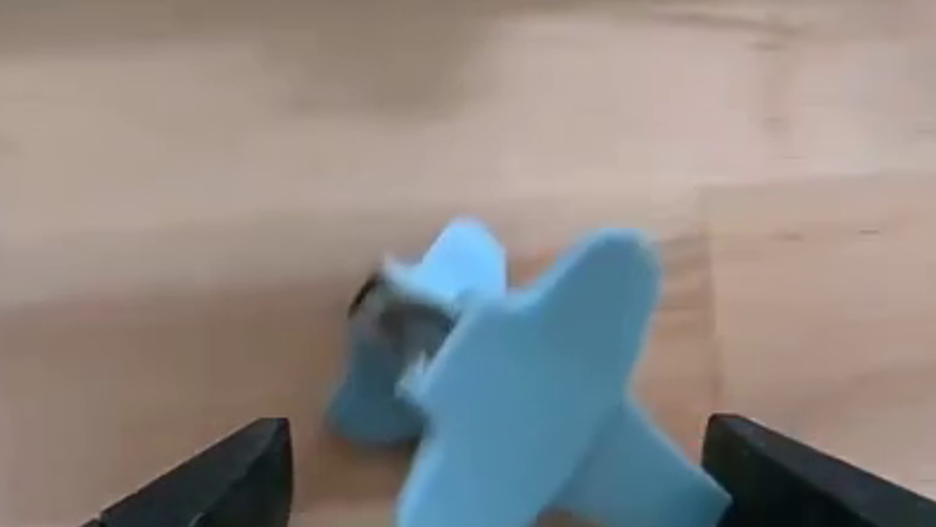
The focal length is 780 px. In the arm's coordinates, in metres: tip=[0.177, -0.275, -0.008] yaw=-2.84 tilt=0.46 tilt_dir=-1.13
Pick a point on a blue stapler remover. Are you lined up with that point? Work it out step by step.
Blue stapler remover: at (507, 395)
Where the gripper would land: (514, 444)
Offset right in the picture ≈ -0.002 m
Offset up in the picture ≈ 0.007 m
Picture right, in the arm's axes = (cos(yaw), sin(yaw)) = (cos(-2.84), sin(-2.84)) = (-0.955, -0.297)
Picture up, in the arm's axes = (-sin(yaw), cos(yaw)) = (0.297, -0.955)
Move = offset right × picture right + offset up × picture up = -0.002 × (-0.955, -0.297) + 0.007 × (0.297, -0.955) = (0.004, -0.006) m
New position = tip + move = (0.177, -0.275) + (0.004, -0.006) = (0.181, -0.281) m
Distance to move = √(0.004² + (-0.006)²) = 0.007 m
Lined up (within 0.02 m)? 0.007 < 0.02, so yes
